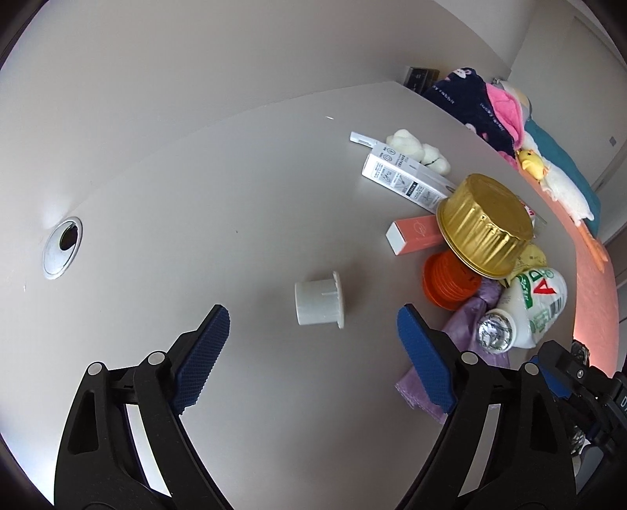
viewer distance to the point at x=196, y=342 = 0.078 metres
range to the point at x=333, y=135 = 0.235 metres
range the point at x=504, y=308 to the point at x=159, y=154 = 0.322 metres
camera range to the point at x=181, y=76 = 0.150 metres
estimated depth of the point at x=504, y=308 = 0.128 metres
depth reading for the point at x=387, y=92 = 0.336 metres
